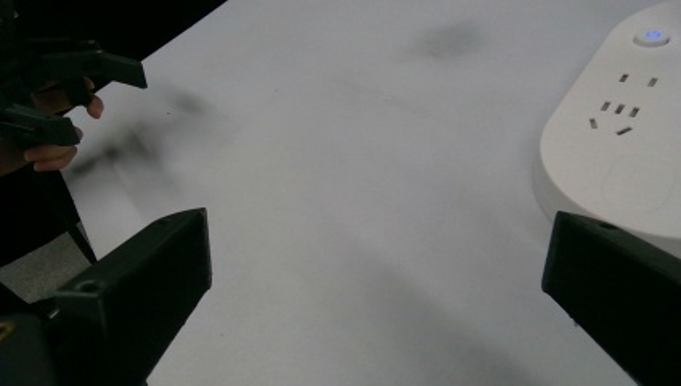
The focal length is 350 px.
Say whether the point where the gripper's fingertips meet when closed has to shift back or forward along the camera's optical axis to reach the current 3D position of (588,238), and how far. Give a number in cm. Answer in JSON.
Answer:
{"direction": "back", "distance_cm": 3.5}

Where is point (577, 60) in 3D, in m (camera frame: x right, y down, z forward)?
(0.174, -0.097, 0.254)

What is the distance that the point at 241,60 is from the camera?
421 millimetres

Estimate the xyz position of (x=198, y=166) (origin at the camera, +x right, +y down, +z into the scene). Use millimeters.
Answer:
(-132, -24, 326)

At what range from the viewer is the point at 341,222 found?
23.7cm

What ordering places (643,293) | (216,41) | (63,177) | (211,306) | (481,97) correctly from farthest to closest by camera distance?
(216,41), (63,177), (481,97), (211,306), (643,293)

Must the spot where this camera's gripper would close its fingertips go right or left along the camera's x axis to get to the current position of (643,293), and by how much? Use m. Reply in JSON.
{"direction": "right", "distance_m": 0.049}

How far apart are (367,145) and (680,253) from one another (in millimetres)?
186

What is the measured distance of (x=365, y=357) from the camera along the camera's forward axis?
0.599 ft

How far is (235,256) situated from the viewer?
250 mm

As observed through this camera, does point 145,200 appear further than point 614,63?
Yes

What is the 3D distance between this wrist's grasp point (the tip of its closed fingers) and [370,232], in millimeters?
115

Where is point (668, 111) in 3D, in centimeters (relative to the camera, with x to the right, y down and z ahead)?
(16.4, -4.0, 17.3)

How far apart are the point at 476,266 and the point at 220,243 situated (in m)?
0.178

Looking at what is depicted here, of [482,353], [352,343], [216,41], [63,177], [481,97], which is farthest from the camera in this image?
[216,41]

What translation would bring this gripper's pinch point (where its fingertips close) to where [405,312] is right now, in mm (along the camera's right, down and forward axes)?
(27, 59, 77)

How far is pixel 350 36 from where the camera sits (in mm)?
373

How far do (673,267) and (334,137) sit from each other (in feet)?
0.789

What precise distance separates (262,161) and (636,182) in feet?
0.814

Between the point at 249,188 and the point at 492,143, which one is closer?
the point at 492,143

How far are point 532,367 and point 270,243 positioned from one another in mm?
168

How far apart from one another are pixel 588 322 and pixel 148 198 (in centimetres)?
33.8

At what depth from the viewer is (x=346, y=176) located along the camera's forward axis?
26.0cm

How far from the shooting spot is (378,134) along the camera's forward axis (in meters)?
0.274

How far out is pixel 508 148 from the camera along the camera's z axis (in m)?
0.228

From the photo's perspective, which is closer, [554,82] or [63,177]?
[554,82]

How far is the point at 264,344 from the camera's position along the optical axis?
0.672 ft
